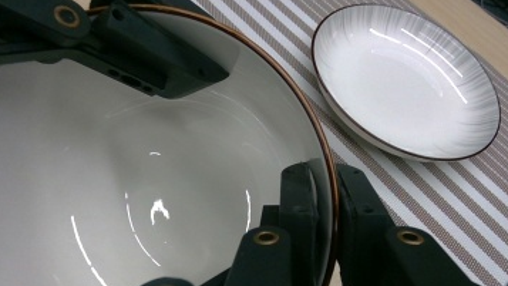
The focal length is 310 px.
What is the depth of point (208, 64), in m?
0.091
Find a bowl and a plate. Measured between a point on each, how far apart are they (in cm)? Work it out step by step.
Bowl: pixel (134, 182), depth ≈ 13.8 cm
Plate: pixel (407, 78), depth ≈ 30.7 cm
Difference in the image plane ≈ 20.8 cm
Depth difference = 30.7 - 13.8 = 16.9 cm
Straight-line distance = √(difference in the image plane² + depth difference²) = √(20.8² + 16.9²) = 26.8 cm
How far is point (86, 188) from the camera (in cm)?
12.7
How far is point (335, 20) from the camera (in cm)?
29.0
